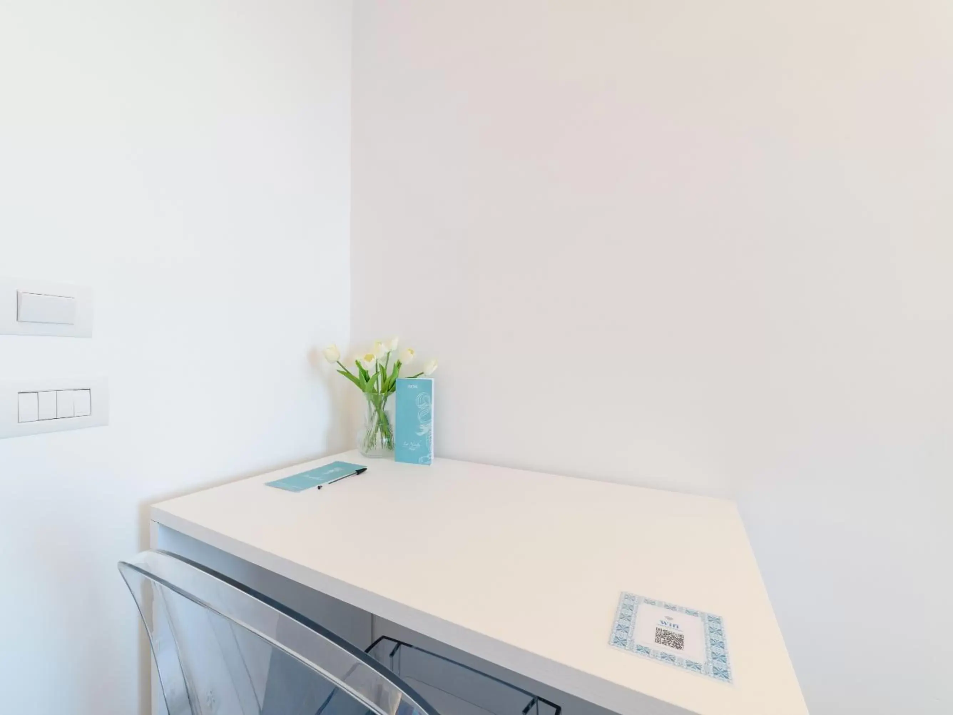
lens-to-white light switch plate at [43, 421] distance: 77.1 cm
closest to lens, the glass vase or the blue note card at [315, 476]: the blue note card
farther from lens, the surface at [334, 8] or the surface at [768, 215]: the surface at [334, 8]
the surface at [472, 375] camera depth: 114.3 cm
the surface at [254, 131] observed depth: 105.6 cm
